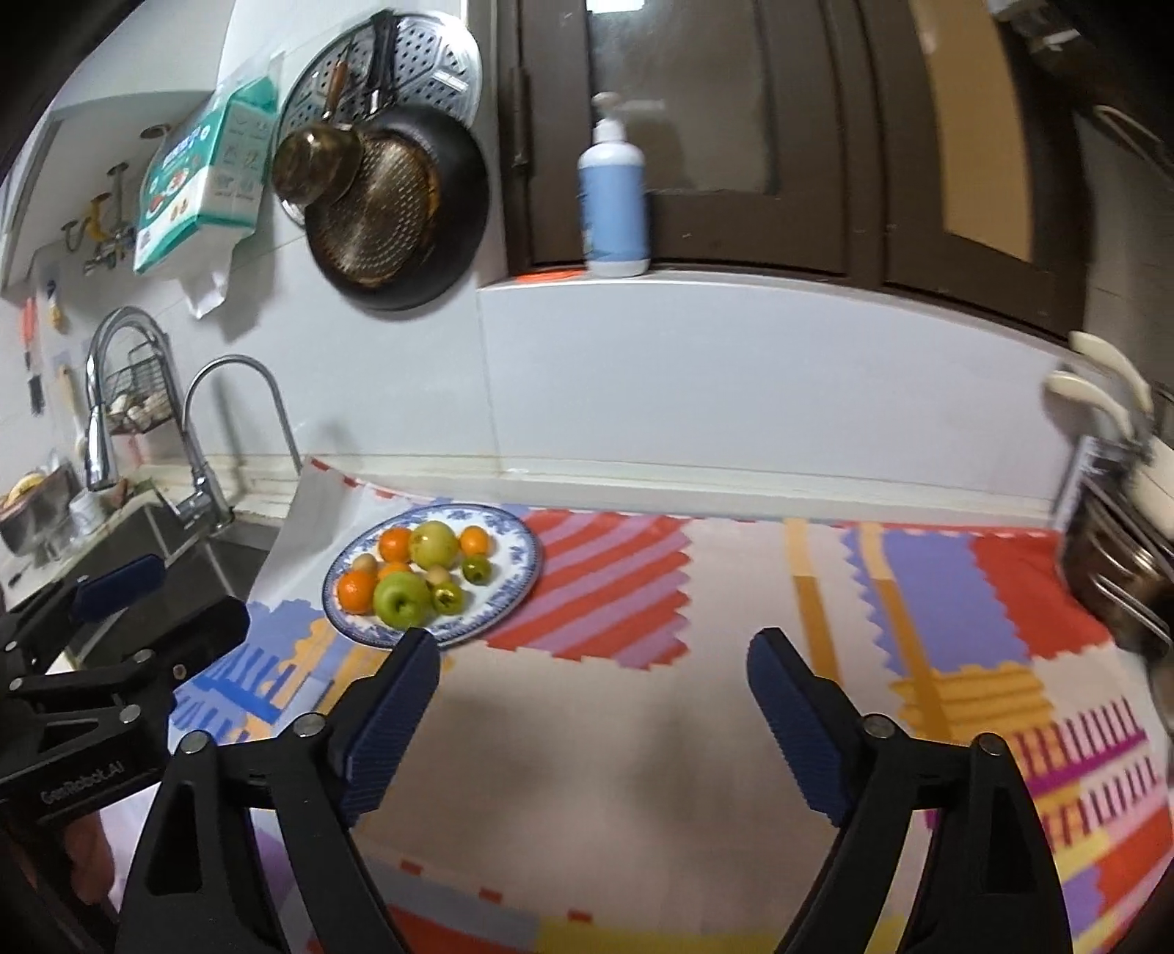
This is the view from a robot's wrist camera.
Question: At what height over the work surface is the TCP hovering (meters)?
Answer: 0.170

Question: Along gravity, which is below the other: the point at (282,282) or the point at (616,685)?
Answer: point at (616,685)

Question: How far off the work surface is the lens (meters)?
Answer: 0.269

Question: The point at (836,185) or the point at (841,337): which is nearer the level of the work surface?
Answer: point at (841,337)

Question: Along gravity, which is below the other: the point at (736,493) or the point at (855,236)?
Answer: point at (736,493)

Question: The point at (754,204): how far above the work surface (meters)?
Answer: 0.329

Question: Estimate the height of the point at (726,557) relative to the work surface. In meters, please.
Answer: 0.000

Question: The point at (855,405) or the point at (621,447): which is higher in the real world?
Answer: point at (855,405)

